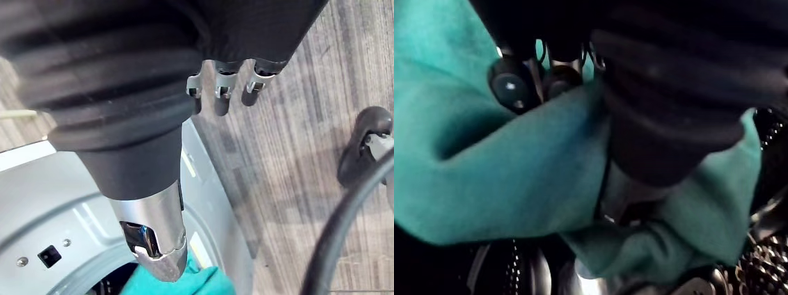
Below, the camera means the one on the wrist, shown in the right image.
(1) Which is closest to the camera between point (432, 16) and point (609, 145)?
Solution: point (609, 145)
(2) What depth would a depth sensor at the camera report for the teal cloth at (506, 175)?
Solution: ~0.063m
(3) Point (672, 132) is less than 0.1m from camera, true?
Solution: yes
